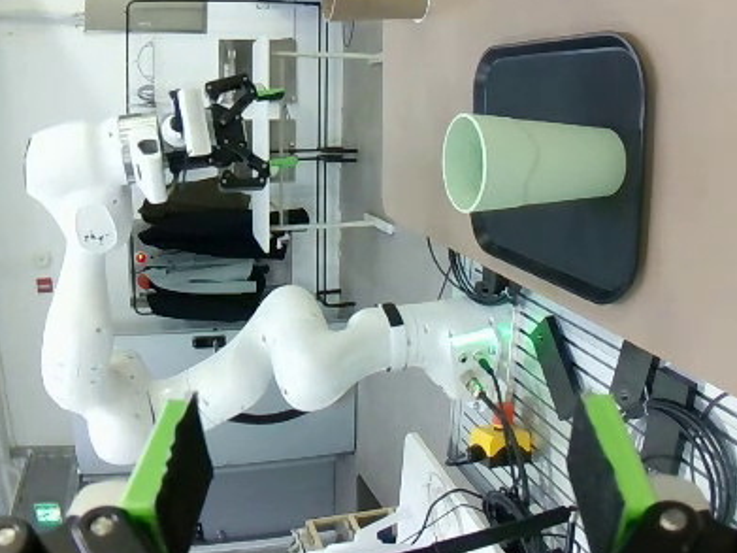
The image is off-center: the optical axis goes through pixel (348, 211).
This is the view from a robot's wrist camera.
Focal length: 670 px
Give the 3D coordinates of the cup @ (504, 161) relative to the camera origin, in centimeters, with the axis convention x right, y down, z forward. 13.1, -4.3, 55.1
